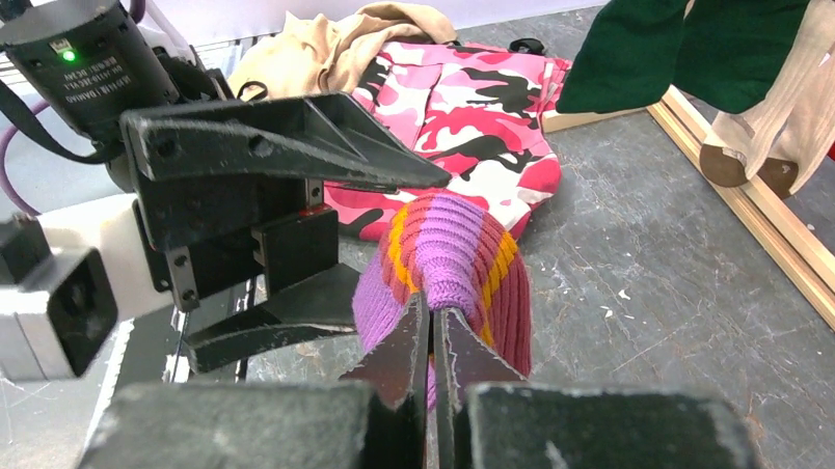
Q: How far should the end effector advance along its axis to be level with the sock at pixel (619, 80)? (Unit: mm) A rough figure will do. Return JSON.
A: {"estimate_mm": 217}
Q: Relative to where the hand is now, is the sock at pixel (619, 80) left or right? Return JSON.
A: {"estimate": "right"}
